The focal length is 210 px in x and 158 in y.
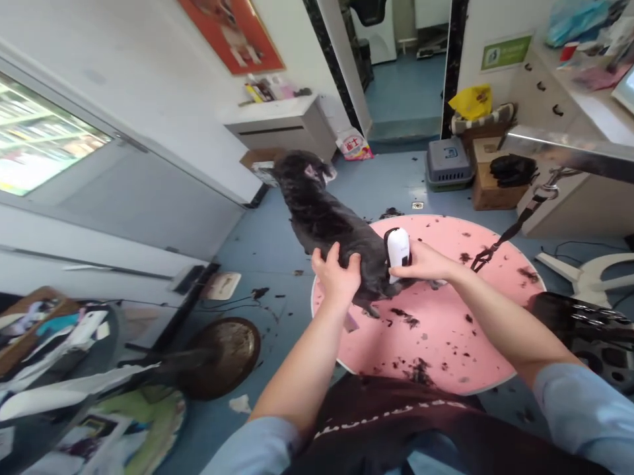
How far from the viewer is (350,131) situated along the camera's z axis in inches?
83.41

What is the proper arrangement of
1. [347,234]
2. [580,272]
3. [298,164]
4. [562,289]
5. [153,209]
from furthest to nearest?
[153,209] → [562,289] → [580,272] → [298,164] → [347,234]

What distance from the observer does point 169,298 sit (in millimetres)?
2207

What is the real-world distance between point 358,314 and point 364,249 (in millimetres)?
361

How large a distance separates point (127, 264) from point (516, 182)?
3.021 metres

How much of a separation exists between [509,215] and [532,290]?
1327mm

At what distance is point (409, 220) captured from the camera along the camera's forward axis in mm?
749

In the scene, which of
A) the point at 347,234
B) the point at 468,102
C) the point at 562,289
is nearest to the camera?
the point at 347,234

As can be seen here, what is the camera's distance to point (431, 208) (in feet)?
5.222

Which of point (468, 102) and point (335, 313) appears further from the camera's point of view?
point (468, 102)

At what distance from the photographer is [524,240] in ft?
3.590

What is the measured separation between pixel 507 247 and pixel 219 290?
7.663ft

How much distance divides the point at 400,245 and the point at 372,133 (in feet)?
8.044

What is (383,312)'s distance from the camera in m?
0.605

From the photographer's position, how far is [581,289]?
0.762 meters

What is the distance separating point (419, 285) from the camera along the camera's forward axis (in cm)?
59.0

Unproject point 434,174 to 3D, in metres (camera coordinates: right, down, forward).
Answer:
(0.904, -0.663, 1.452)

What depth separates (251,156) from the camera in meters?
2.392

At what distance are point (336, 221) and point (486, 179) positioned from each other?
139.0 cm

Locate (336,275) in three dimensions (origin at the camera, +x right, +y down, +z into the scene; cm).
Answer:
(3.7, 9.0, 37.7)

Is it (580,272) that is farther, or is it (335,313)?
(580,272)

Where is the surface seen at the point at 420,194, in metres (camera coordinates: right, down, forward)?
(0.908, -0.511, 1.684)
